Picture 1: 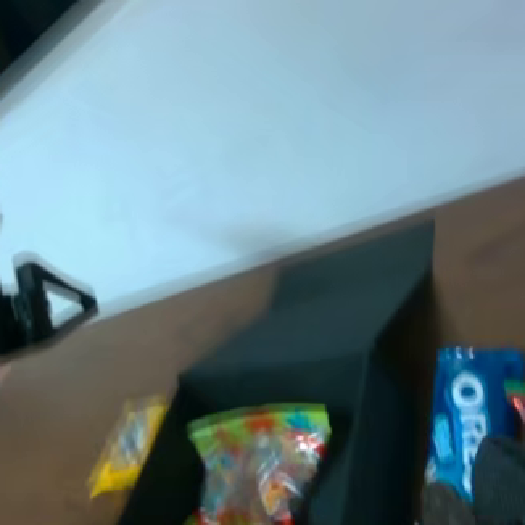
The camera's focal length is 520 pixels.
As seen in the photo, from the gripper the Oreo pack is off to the right.
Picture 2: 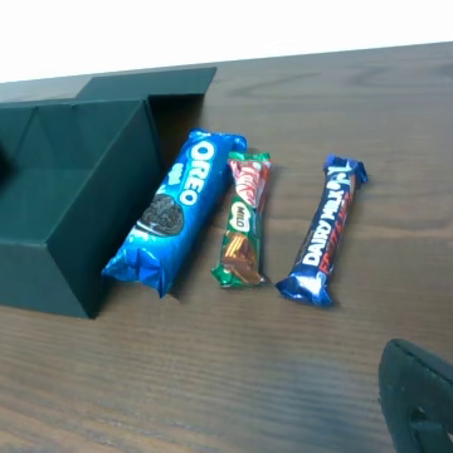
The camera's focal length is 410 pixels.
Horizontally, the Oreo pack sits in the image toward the left.
